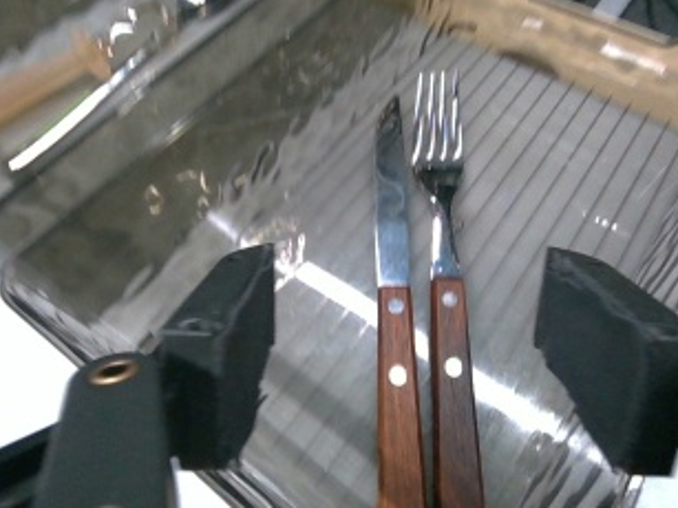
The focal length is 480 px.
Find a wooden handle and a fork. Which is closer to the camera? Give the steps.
Wooden handle: pixel (396, 411), depth ≈ 16.2 cm
Fork: pixel (440, 131), depth ≈ 24.1 cm
Compare the depths: 16.2 < 24.1
Closer: wooden handle
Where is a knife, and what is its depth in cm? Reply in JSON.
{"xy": [396, 374], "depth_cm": 16.9}
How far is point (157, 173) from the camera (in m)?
0.172
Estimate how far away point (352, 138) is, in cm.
24.0
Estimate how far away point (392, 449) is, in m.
0.152
